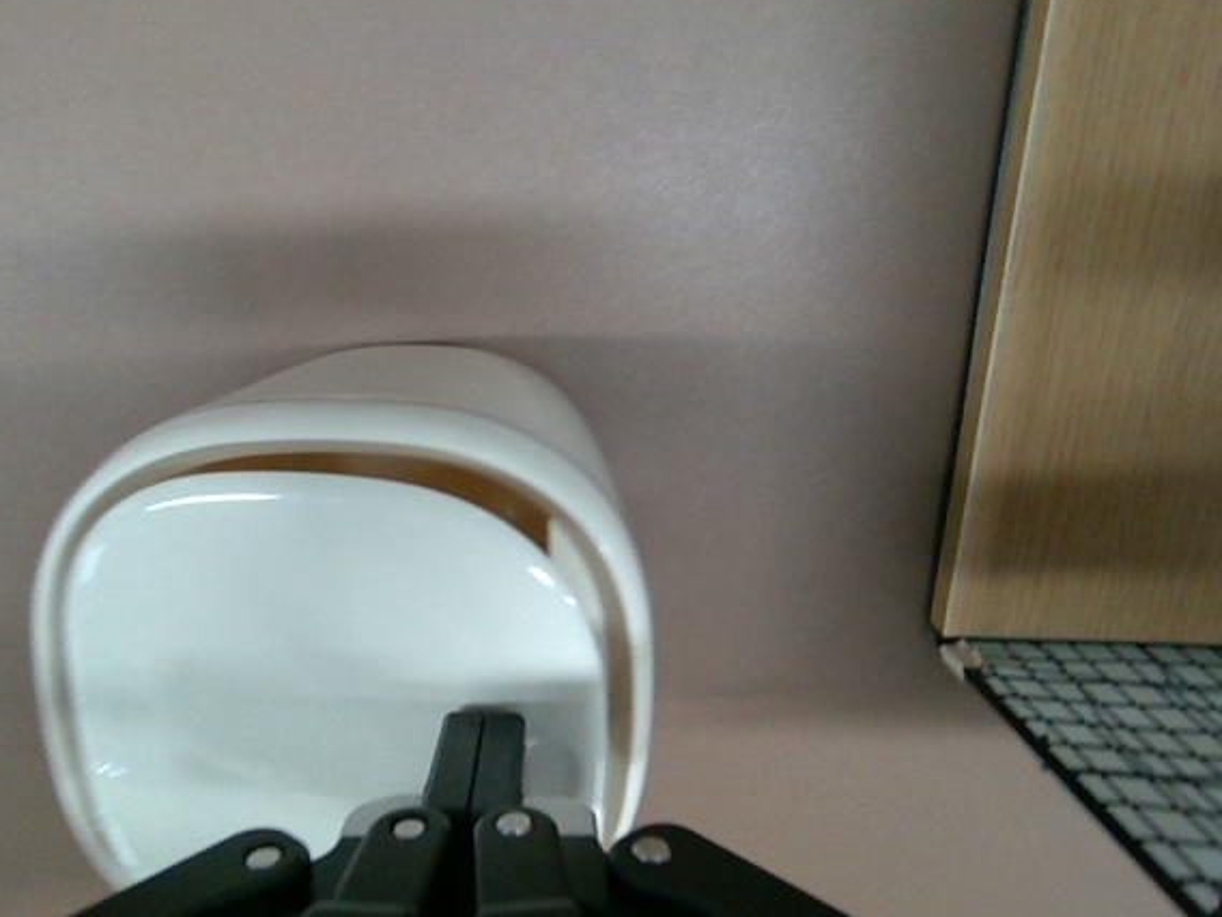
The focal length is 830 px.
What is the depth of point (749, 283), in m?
0.282
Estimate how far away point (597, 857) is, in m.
0.107
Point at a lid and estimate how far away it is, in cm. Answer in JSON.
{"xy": [272, 636], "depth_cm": 14.7}
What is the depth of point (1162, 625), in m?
0.298
